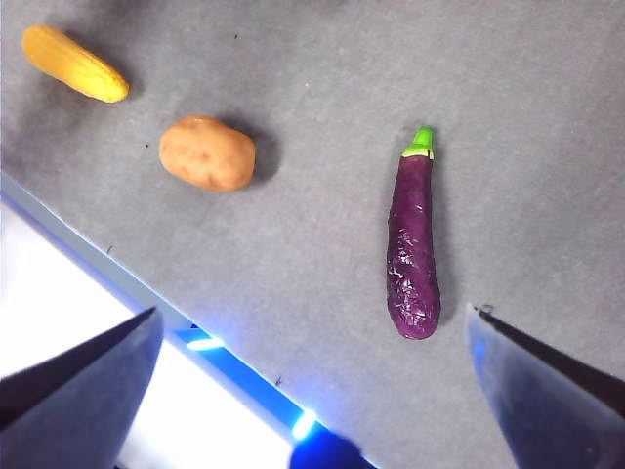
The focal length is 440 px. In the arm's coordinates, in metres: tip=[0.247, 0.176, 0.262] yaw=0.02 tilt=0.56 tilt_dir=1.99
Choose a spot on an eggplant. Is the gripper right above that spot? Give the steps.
Eggplant: pixel (414, 244)
Going straight down, the gripper lands at: (386, 303)
Offset right in the picture ≈ 0.025 m
Offset up in the picture ≈ 0.047 m
Picture right, in the arm's axes = (cos(yaw), sin(yaw)) = (cos(0.02), sin(0.02)) = (1.000, 0.020)
Picture up, in the arm's axes = (-sin(yaw), cos(yaw)) = (-0.020, 1.000)
Move = offset right × picture right + offset up × picture up = 0.025 × (1.000, 0.020) + 0.047 × (-0.020, 1.000) = (0.024, 0.048) m
Target = tip + move = (0.247, 0.176) + (0.024, 0.048) = (0.271, 0.224) m
Length of the move = √(0.024² + 0.048²) = 0.054 m
Lined up (within 0.02 m)? 0.054 ≥ 0.02, so no
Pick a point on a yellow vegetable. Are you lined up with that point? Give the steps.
Yellow vegetable: pixel (74, 64)
Going straight down, the gripper lands at: (386, 303)
Offset right in the picture ≈ -0.298 m
Offset up in the picture ≈ 0.226 m
Picture right, in the arm's axes = (cos(yaw), sin(yaw)) = (cos(0.02), sin(0.02)) = (1.000, 0.020)
Picture up, in the arm's axes = (-sin(yaw), cos(yaw)) = (-0.020, 1.000)
Move = offset right × picture right + offset up × picture up = -0.298 × (1.000, 0.020) + 0.226 × (-0.020, 1.000) = (-0.303, 0.220) m
Target = tip + move = (0.247, 0.176) + (-0.303, 0.220) = (-0.056, 0.396) m
Length of the move = √((-0.303)² + 0.220²) = 0.374 m
Lined up (within 0.02 m)? 0.374 ≥ 0.02, so no
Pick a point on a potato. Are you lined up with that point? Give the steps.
Potato: pixel (206, 154)
Going straight down, the gripper lands at: (386, 303)
Offset right in the picture ≈ -0.144 m
Offset up in the picture ≈ 0.121 m
Picture right, in the arm's axes = (cos(yaw), sin(yaw)) = (cos(0.02), sin(0.02)) = (1.000, 0.020)
Picture up, in the arm's axes = (-sin(yaw), cos(yaw)) = (-0.020, 1.000)
Move = offset right × picture right + offset up × picture up = -0.144 × (1.000, 0.020) + 0.121 × (-0.020, 1.000) = (-0.146, 0.118) m
Target = tip + move = (0.247, 0.176) + (-0.146, 0.118) = (0.101, 0.294) m
Length of the move = √((-0.146)² + 0.118²) = 0.188 m
Lined up (within 0.02 m)? 0.188 ≥ 0.02, so no
